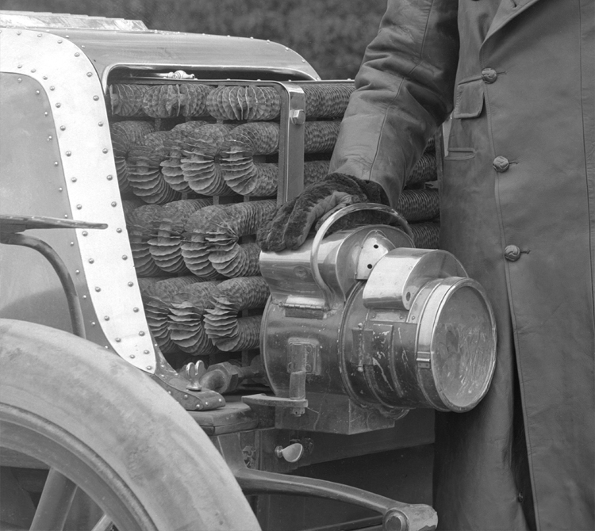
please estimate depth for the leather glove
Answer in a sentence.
The distance between the camera and the leather glove comes out to 175 centimeters.
